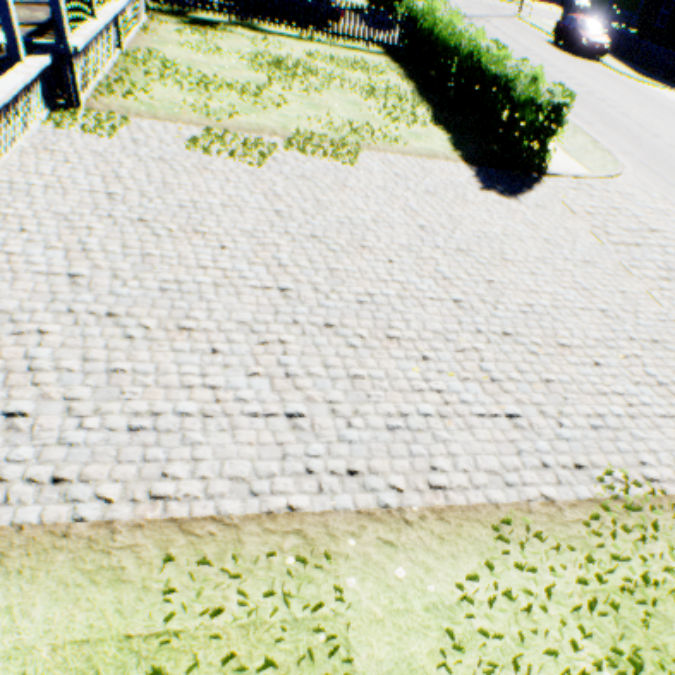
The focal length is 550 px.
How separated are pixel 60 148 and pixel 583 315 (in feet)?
30.1

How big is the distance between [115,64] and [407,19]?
12275mm

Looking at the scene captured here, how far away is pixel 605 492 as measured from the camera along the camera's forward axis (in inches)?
207

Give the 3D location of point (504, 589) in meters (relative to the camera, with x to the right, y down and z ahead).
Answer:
(1.41, 2.14, 4.25)

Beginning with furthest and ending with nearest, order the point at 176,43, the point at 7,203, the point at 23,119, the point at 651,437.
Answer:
the point at 176,43, the point at 23,119, the point at 7,203, the point at 651,437

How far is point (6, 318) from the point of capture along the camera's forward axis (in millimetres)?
6632

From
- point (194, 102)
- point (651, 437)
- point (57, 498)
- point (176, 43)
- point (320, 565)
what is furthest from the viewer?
point (176, 43)

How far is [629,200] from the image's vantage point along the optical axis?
43.1 ft

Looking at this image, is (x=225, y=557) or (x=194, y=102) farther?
(x=194, y=102)

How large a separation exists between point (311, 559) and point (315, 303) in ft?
13.0

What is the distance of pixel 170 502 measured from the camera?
4764 millimetres

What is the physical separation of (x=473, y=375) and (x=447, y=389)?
1.63ft

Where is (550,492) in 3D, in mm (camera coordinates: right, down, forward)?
(2181, 1581, 5206)

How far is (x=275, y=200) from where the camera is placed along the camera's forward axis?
10241mm

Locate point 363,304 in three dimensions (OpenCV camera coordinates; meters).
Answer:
(0.40, -0.40, 7.76)

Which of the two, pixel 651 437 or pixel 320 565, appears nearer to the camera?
pixel 320 565

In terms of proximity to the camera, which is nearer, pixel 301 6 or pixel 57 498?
pixel 57 498

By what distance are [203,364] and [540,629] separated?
4351mm

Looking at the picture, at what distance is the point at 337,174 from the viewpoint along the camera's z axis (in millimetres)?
11706

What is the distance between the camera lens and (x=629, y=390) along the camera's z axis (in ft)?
22.3

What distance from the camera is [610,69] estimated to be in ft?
103

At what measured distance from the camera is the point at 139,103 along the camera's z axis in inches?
525

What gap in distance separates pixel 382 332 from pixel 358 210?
381 centimetres
